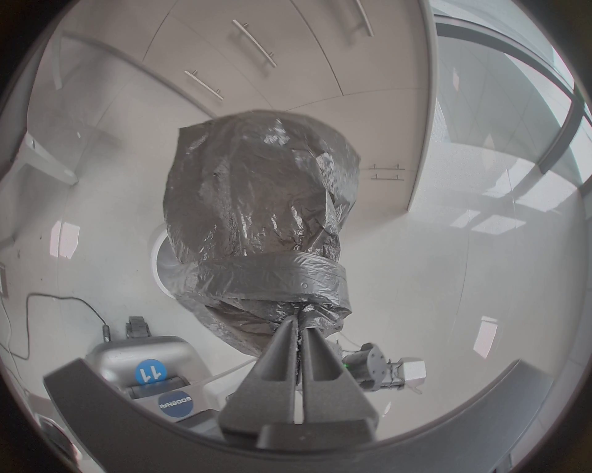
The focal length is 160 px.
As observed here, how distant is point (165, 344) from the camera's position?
333 millimetres

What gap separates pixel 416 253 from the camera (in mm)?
783

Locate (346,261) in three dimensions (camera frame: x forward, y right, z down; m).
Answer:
(0.993, 0.321, 0.159)

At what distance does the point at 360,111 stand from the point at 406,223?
724 millimetres

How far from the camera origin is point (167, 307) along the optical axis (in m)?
0.498

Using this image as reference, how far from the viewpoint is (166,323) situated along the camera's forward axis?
1.597 feet

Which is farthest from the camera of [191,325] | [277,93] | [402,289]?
[402,289]

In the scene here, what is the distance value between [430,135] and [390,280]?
0.759 m

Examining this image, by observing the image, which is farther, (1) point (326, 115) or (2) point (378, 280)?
(2) point (378, 280)

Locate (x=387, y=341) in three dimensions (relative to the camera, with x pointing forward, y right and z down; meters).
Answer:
(0.748, 0.529, 0.612)

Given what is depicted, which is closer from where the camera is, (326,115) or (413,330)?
(326,115)

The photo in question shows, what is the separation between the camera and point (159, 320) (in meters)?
0.460

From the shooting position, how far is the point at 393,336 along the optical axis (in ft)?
2.419

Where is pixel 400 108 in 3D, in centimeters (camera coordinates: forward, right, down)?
(31.6, 28.5, -35.2)

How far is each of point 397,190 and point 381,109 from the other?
1.588 ft

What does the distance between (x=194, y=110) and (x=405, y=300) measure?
1398 mm

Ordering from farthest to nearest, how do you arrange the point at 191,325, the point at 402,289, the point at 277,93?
1. the point at 402,289
2. the point at 191,325
3. the point at 277,93

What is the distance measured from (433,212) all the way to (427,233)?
0.451 ft

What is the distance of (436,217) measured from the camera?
750 mm

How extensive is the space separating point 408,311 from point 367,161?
81.9 centimetres

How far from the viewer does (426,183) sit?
2.634ft

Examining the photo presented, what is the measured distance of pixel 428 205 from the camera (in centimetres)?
78.4

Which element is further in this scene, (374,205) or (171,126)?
(374,205)
